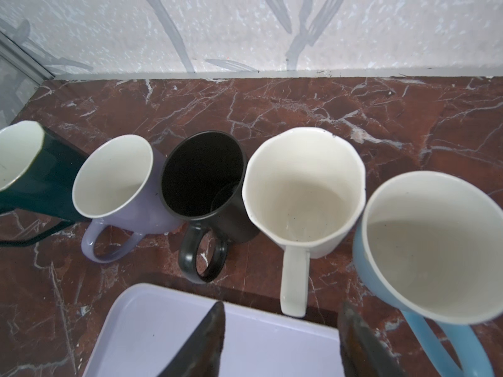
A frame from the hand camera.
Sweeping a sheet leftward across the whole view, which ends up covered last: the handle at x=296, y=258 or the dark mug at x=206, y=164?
The dark mug.
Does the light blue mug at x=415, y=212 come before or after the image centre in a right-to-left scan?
Before.
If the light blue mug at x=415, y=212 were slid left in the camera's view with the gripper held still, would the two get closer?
Yes.
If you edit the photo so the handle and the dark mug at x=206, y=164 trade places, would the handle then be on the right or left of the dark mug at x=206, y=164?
Left.
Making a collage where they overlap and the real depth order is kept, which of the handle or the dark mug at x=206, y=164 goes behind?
The dark mug.
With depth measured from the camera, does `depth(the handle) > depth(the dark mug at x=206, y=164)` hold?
No.
